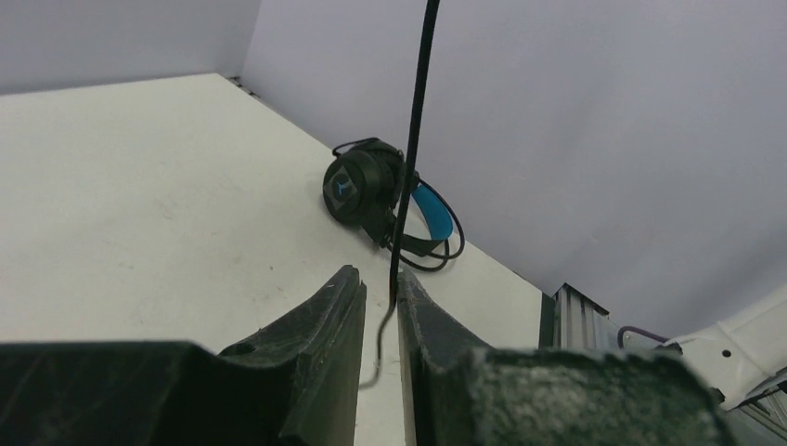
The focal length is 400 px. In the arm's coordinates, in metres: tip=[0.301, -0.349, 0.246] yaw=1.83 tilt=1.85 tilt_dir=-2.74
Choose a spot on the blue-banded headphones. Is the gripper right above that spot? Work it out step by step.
Blue-banded headphones: pixel (371, 190)
Where the gripper would land: below the image
Gap right in the image ≈ 0.043 m
Gap up in the image ≈ 0.338 m
Image right, in the arm's axes = (cos(yaw), sin(yaw)) = (cos(1.83), sin(1.83)) = (-0.256, 0.967)
Image up, in the arm's axes = (-sin(yaw), cos(yaw)) = (-0.967, -0.256)
Move = gap right × image right + gap up × image up = 0.043 × (-0.256, 0.967) + 0.338 × (-0.967, -0.256) = (-0.338, -0.045) m
Target = tip + move = (0.301, -0.349) + (-0.338, -0.045) = (-0.037, -0.394) m
Distance to move = √((-0.338)² + (-0.045)²) = 0.341 m
Lined up (within 0.02 m)? 0.341 ≥ 0.02, so no
